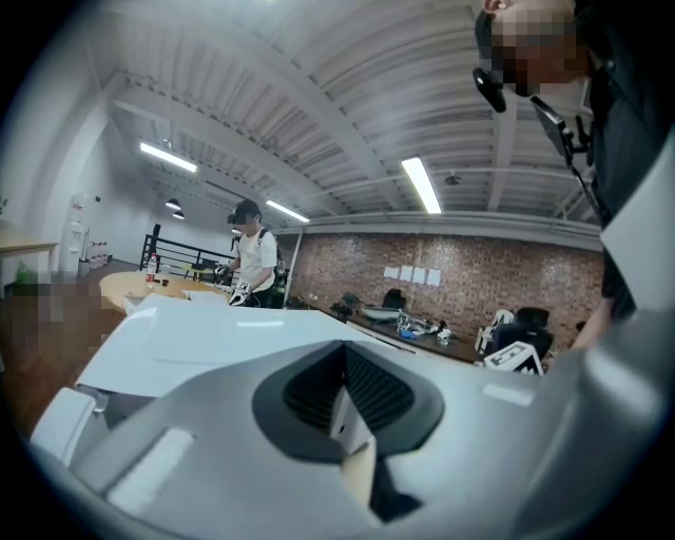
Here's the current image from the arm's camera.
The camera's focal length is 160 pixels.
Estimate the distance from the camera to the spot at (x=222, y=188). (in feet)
11.4

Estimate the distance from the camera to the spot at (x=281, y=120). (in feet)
5.4

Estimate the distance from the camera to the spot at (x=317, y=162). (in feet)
8.3

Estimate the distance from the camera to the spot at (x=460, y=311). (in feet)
7.6

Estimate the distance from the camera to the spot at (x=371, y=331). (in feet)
4.3

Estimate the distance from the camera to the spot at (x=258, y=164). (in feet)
7.5

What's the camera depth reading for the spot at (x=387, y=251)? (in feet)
11.3

